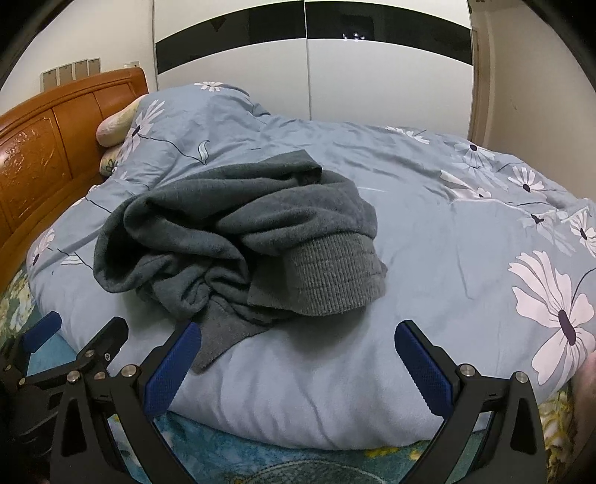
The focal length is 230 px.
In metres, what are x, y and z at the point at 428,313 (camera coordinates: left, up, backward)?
(-0.102, -0.044, -0.155)

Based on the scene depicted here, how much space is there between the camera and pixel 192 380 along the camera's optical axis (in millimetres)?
147

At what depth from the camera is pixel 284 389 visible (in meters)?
0.139

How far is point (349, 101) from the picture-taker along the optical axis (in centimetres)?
98.9

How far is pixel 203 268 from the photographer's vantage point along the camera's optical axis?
0.175m

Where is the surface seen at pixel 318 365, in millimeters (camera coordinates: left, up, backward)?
(-14, -74, -143)

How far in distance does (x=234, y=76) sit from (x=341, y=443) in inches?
57.35

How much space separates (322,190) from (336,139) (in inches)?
21.23

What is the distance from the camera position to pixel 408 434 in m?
0.109

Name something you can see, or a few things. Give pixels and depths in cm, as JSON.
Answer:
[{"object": "grey sweater", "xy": [238, 238], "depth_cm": 17.5}, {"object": "quilt", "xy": [428, 231], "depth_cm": 23.9}]

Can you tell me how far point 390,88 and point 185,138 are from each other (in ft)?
3.328

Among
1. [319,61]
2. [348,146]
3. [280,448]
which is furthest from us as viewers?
[319,61]

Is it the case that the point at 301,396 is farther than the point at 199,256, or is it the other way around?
the point at 199,256

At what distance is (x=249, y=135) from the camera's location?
74.7 centimetres

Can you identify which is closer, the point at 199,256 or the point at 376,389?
the point at 376,389

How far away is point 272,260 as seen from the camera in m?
0.179

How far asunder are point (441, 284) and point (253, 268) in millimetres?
165

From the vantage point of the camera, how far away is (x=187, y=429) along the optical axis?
0.137m
